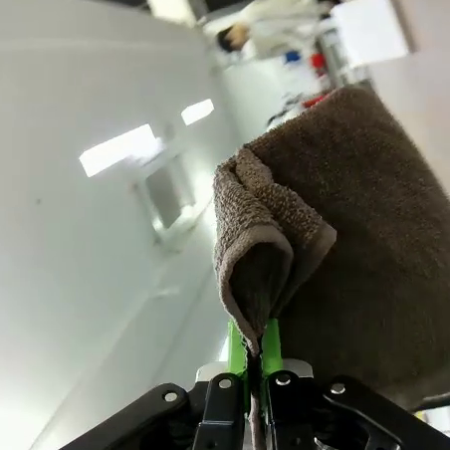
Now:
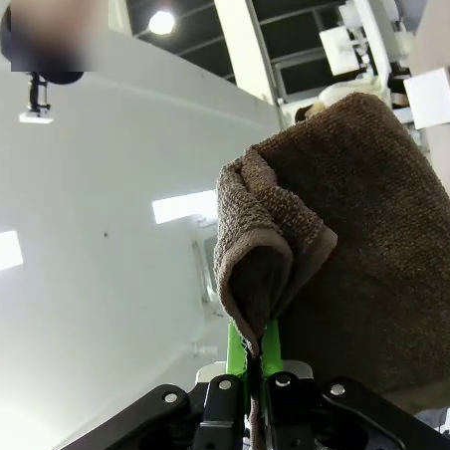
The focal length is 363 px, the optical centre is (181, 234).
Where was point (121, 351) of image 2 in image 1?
[82, 317]
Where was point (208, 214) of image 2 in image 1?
[145, 153]
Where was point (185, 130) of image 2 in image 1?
[104, 71]
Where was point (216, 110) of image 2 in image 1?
[134, 42]
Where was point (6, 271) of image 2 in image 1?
out of view
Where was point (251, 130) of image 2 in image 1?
[173, 58]
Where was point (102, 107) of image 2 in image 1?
[9, 70]
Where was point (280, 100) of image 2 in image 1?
[200, 20]
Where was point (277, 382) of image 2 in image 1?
on the gripper
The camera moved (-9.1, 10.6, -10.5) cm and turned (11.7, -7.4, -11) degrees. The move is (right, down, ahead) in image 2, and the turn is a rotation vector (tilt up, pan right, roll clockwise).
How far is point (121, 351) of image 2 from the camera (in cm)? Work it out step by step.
In image 1: (82, 317)
Lens distortion: too large to triangulate
Estimated depth ≈ 219.6 cm
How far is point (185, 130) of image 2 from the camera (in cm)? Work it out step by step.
In image 1: (104, 71)
Lens distortion: too large to triangulate
Estimated depth ≈ 328.5 cm
